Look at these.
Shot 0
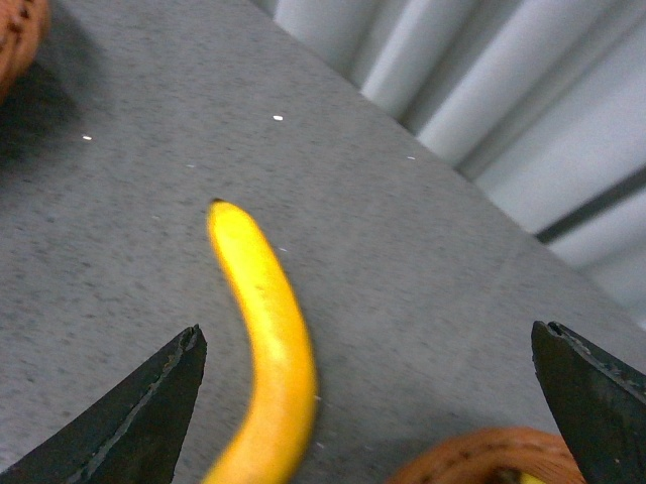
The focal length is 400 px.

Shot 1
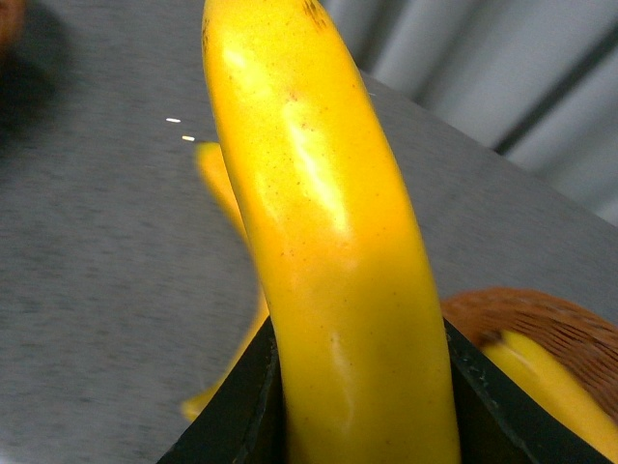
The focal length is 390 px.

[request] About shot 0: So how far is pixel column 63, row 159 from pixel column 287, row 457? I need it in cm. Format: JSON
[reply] {"value_cm": 24.4}
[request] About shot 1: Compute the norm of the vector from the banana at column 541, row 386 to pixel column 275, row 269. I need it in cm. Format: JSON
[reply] {"value_cm": 19.8}
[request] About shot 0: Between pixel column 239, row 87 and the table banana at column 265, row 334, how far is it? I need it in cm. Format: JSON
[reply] {"value_cm": 24.2}
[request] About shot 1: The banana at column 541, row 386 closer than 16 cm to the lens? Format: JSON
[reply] {"value": false}
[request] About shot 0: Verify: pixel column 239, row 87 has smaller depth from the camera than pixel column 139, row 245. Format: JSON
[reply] {"value": false}
